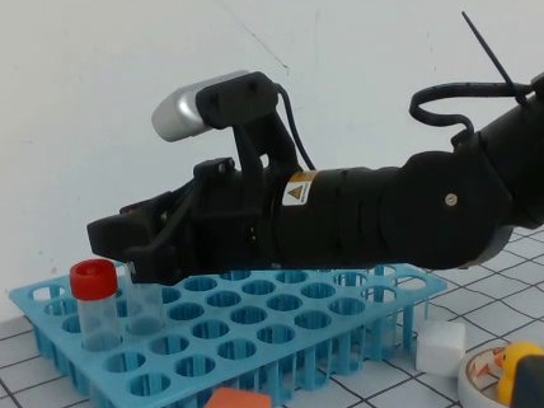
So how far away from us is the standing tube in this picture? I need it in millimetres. 497
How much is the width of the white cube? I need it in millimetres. 36
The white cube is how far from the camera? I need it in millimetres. 586
